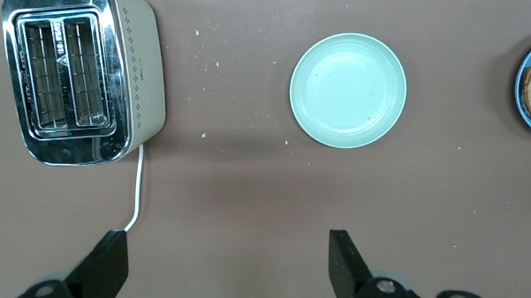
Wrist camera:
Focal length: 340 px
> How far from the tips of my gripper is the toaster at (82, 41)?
38.8 cm.
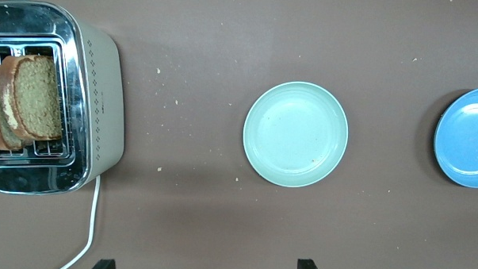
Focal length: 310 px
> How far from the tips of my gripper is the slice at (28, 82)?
33.5 cm.
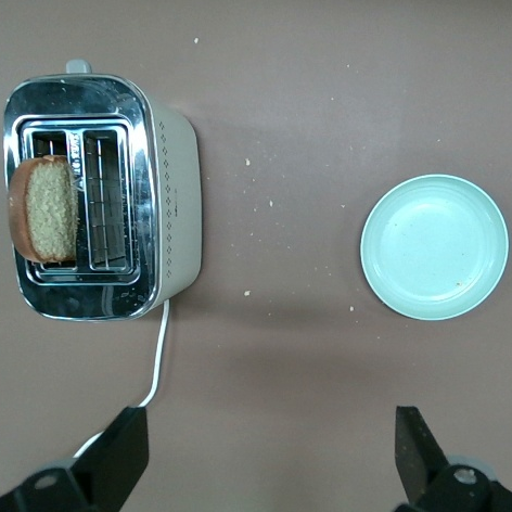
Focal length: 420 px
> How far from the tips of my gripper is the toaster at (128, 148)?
33.3 cm.
